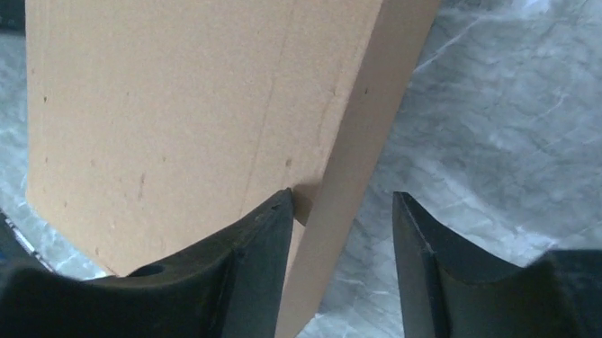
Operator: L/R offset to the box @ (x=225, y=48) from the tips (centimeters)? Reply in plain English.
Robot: The left/right displacement of the box @ (x=225, y=48) relative to the tool tip is 4.5 cm left.
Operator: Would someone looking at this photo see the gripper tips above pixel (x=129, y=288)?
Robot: Yes.
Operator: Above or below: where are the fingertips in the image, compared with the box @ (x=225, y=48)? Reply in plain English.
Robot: The fingertips appear below the box @ (x=225, y=48) in the image.
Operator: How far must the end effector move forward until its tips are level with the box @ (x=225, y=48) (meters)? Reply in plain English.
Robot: The forward distance from the fingertips along the gripper's pointing direction to the box @ (x=225, y=48) is 0.042 m.
